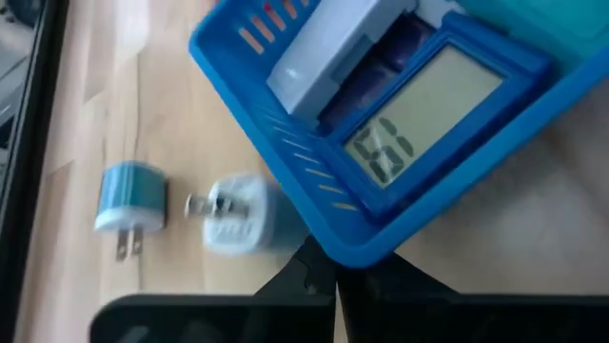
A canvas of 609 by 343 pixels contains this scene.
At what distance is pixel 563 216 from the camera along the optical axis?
3.83 inches

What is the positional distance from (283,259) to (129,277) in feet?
0.353

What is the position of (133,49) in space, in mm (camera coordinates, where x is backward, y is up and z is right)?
(-259, 106, -147)

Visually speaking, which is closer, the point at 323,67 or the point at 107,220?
the point at 323,67

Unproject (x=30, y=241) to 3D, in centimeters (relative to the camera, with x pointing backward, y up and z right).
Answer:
(-25.0, -5.5, -22.7)

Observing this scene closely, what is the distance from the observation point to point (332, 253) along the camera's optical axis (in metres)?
0.077

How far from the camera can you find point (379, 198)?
112 mm

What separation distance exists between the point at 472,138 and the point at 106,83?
0.950 ft

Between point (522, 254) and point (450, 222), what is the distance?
2.4 centimetres

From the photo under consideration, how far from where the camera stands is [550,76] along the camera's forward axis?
9.8cm

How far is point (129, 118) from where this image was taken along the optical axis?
0.232 m

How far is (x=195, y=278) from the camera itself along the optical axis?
0.160 metres

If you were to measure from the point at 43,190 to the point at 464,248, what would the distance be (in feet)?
1.069

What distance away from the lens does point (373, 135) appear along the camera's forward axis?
0.124 m

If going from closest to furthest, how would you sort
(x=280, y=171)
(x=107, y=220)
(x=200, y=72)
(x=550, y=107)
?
(x=550, y=107) < (x=280, y=171) < (x=107, y=220) < (x=200, y=72)

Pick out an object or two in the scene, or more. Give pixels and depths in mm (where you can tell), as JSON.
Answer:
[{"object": "blue plug block", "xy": [131, 202], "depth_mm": 164}, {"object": "grey display", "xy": [423, 114]}, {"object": "white plug block", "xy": [239, 218]}, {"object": "blue tray", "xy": [286, 143]}]

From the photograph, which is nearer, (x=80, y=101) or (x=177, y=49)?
(x=177, y=49)

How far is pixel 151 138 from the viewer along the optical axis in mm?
212
